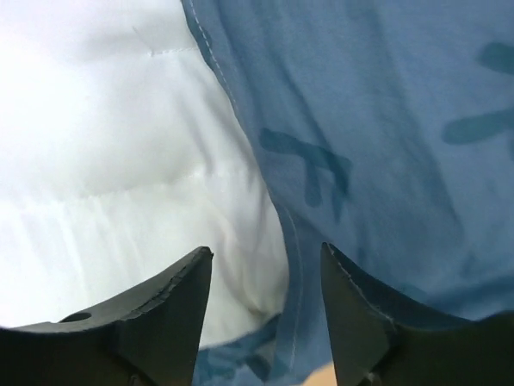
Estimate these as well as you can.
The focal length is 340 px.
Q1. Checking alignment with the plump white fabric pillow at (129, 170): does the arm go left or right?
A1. left

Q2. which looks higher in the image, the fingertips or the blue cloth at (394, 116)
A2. the blue cloth at (394, 116)

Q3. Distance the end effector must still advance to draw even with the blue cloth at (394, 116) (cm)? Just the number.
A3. 5.5

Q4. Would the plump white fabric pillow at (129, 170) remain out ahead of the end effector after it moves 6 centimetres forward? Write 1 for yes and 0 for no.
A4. 0

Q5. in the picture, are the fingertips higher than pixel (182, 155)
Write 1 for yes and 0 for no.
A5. 0

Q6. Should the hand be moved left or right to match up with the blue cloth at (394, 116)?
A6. right

